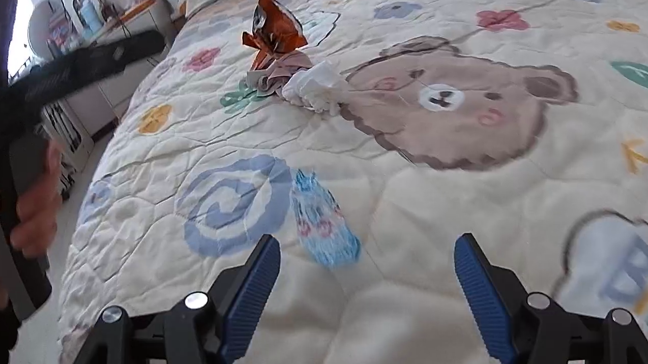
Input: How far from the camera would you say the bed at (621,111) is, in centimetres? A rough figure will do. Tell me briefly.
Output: The bed at (621,111) sits 21 centimetres from the camera.
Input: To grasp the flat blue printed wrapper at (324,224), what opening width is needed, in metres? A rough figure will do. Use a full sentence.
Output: In reality, the flat blue printed wrapper at (324,224) is 0.03 metres wide.
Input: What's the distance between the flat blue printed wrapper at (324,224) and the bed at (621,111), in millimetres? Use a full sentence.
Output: The estimated distance from the bed at (621,111) to the flat blue printed wrapper at (324,224) is 273 millimetres.
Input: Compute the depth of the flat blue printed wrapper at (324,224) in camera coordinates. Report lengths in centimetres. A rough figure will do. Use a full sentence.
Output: The flat blue printed wrapper at (324,224) sits 19 centimetres from the camera.
